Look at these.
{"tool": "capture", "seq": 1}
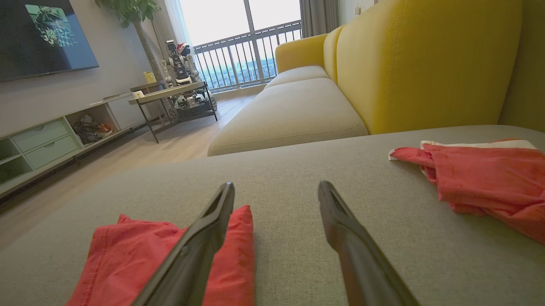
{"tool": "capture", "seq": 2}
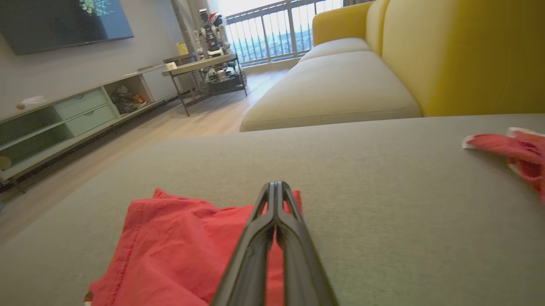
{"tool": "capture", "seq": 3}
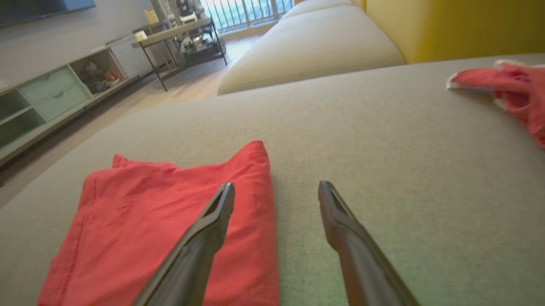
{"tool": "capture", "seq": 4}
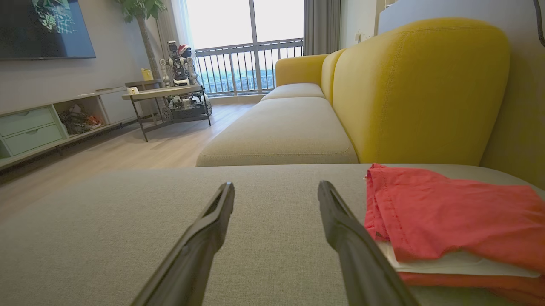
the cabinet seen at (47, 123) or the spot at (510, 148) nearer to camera the spot at (510, 148)
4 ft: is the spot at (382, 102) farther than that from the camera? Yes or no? no
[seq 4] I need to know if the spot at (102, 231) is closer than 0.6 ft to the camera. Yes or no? no
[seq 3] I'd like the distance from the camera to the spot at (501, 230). approximately 0.4 ft
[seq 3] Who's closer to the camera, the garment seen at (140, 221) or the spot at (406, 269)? the spot at (406, 269)
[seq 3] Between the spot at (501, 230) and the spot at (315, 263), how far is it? approximately 0.4 ft
